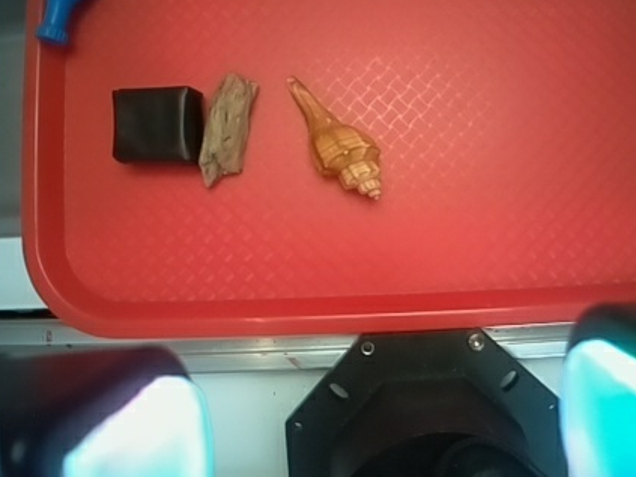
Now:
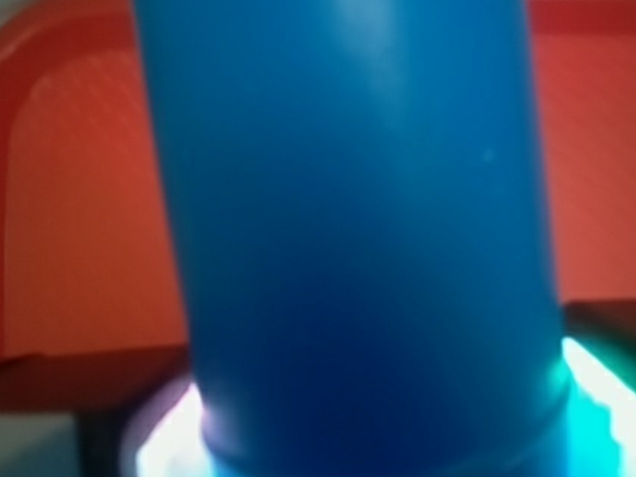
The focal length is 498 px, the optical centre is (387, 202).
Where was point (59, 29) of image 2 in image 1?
out of view
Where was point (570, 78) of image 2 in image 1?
out of view
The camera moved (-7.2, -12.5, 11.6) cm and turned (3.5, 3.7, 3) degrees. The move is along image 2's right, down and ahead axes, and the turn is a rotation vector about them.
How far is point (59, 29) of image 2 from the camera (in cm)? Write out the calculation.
Match in image 1: out of view, so can't triangulate
Depth by eye: about 17.3 cm
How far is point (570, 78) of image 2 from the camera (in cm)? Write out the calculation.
Match in image 1: out of view, so can't triangulate
Depth by eye: about 19.3 cm
